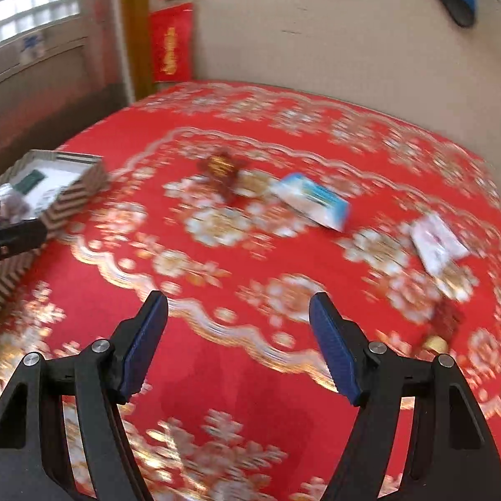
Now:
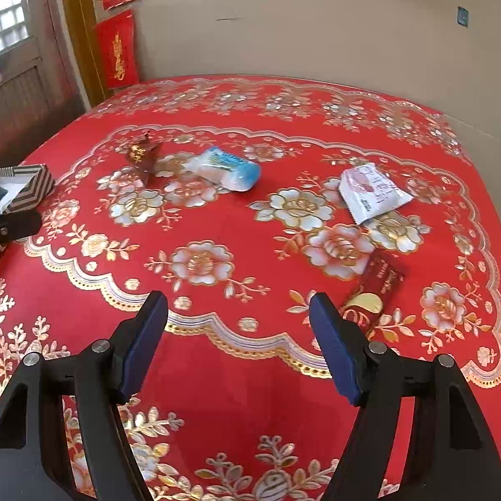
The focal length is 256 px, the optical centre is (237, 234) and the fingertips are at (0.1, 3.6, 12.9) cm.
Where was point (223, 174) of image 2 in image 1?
[315, 207]
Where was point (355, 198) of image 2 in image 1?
[429, 249]
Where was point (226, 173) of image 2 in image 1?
[319, 207]
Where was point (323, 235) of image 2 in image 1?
[402, 280]
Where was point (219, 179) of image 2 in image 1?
[307, 210]
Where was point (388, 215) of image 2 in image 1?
[450, 266]
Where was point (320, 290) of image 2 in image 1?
[398, 331]
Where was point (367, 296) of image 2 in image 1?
[437, 340]
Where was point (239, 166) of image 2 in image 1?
[332, 202]
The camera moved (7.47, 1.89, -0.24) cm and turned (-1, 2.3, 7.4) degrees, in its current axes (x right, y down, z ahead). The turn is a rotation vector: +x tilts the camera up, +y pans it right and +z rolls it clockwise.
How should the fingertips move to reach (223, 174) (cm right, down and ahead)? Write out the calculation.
Same point in image 1: (315, 207)
Lens distortion: small
Without the rotation = (315, 207) rotated by (1, -2.3, -7.4) degrees = (300, 194)
Parallax in x = 300 - 223 = 77 px
Pixels from centre = 300 - 237 = 63 px
Depth = (focal length * move right - pixels from centre * move ahead) / parallax = (256 * 7.47 - 63 * (-0.24)) / 77 = (1912.32 - (-15.12)) / 77 = 1927.44 / 77 = 25.0 cm
Right of the camera = (x - centre x) * depth / focal length = (223 - 237) * 25.0 / 256 = -1.4 cm
Down from the camera = (y - centre y) * depth / focal length = (174 - 234) * 25.0 / 256 = -5.9 cm
From the fingertips = (right, down, depth) - fingertips = (-1.4, -5.9, 25.0) - (0.1, 3.6, 12.9) = (-1.5, -9.5, 12.1) cm
Is that point where the fingertips would close? no
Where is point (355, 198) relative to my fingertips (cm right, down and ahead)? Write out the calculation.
Same point in image 1: (429, 249)
Lens distortion: too large to triangulate
Depth ≈ 20.7 cm
Right of the camera ≈ 10.4 cm
Down from the camera ≈ -3.2 cm
From the fingertips = (right, down, depth) - fingertips = (10.4, -3.2, 20.7) - (0.1, 3.6, 12.9) = (10.3, -6.8, 7.8) cm
Is that point where the fingertips would close? no
